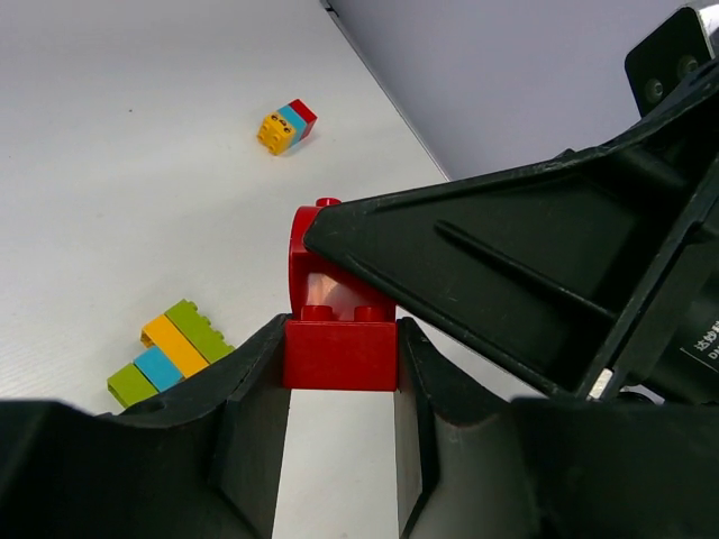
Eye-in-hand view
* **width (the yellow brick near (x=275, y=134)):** 1.4 in.
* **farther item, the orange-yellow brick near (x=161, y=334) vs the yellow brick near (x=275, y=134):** The yellow brick.
